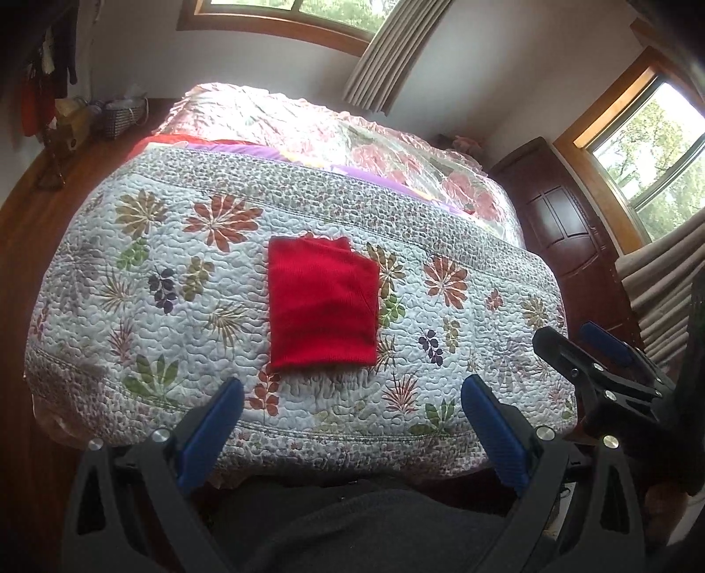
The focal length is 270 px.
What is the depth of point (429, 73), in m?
1.382
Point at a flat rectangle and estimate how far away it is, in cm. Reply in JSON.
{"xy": [323, 304], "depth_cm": 53.5}
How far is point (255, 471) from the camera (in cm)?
41.5
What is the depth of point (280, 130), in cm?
107.5
